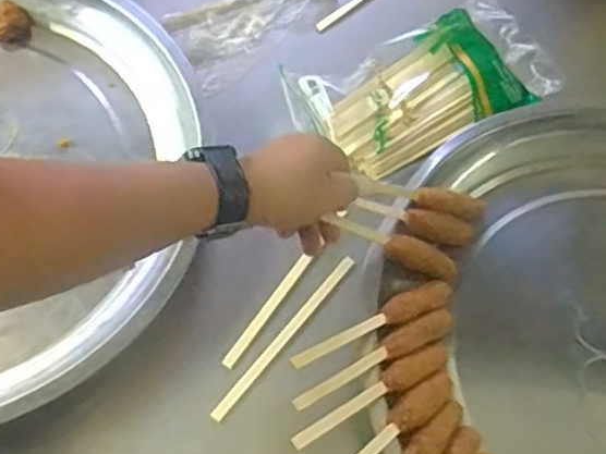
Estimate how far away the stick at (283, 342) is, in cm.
59.3
